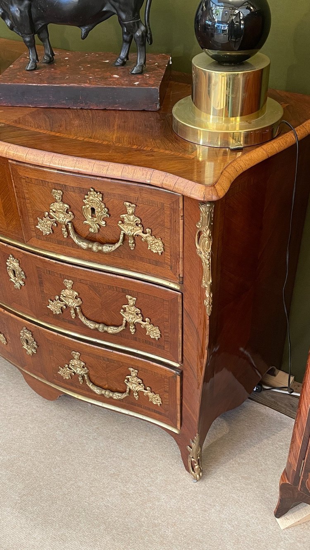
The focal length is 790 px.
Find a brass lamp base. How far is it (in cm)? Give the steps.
Location: (228, 105)
Edge pixels: (173, 118), (273, 99)
Size in the image = √((273 − 173)² + (118 − 99)²) = 102 px
Real size ≈ 21.5 cm
Distance from the camera = focal length × real size ÷ size in the image = 790 × 21.5 ÷ 102 = 166.5 cm
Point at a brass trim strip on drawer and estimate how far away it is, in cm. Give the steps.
Location: (102, 404)
Edge pixels: (17, 368), (179, 432)
Size in the image = √((179 − 17)² + (432 − 368)²) = 174 px
Real size ≈ 45.6 cm
Distance from the camera = focal length × real size ÷ size in the image = 790 × 45.6 ÷ 174 = 207.0 cm
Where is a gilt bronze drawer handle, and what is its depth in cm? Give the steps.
Location: (94, 223)
Edge pixels: (44, 213), (160, 239)
Size in the image = √((160 − 44)² + (239 − 213)²) = 119 px
Real size ≈ 26.4 cm
Distance from the camera = focal length × real size ÷ size in the image = 790 × 26.4 ÷ 119 = 175.3 cm
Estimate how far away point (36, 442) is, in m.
2.179
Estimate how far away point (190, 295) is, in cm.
174.1
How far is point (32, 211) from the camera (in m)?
1.817
